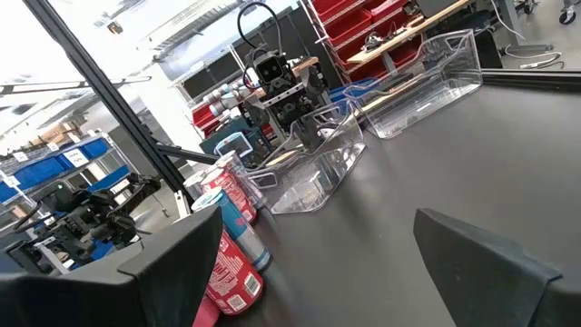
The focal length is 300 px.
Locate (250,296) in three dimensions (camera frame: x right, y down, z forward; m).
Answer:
(-0.052, 0.166, 0.368)

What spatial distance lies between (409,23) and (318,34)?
110.3cm

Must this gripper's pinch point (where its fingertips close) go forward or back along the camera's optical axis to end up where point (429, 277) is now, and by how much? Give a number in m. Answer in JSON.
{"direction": "forward", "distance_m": 0.167}

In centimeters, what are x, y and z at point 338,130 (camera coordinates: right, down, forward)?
(8.8, -6.5, 55.1)

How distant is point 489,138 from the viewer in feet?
1.363

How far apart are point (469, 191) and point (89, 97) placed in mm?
4838

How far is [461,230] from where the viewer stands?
84mm

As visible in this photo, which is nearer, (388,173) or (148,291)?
(148,291)

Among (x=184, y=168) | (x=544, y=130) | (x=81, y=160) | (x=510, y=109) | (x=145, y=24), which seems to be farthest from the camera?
(x=145, y=24)

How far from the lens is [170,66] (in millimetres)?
4226

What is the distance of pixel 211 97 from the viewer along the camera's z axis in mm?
3278

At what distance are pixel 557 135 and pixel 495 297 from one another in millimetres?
392

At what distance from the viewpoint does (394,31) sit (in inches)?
127.60

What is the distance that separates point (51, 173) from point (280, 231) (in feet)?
13.214

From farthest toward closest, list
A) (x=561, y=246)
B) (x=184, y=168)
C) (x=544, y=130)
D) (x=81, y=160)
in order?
1. (x=81, y=160)
2. (x=184, y=168)
3. (x=544, y=130)
4. (x=561, y=246)

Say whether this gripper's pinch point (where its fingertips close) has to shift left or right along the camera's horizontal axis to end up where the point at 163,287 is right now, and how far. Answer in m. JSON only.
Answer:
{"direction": "left", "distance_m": 0.040}

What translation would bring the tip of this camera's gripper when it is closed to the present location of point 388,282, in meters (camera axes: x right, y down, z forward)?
(0.089, 0.101, 0.187)

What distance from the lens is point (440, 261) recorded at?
9.0 cm

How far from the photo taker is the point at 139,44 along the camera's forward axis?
412.8 centimetres

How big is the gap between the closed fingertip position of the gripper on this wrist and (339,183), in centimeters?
44.6

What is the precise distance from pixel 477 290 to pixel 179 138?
4.540 m

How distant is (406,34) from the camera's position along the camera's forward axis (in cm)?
283.4

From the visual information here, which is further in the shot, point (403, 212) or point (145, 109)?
point (145, 109)

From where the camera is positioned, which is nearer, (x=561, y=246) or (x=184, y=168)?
(x=561, y=246)

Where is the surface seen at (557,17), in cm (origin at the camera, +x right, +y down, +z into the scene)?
(278.4, -153.5, 304.5)

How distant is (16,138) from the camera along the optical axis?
12.565ft

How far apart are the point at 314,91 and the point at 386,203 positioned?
0.242m
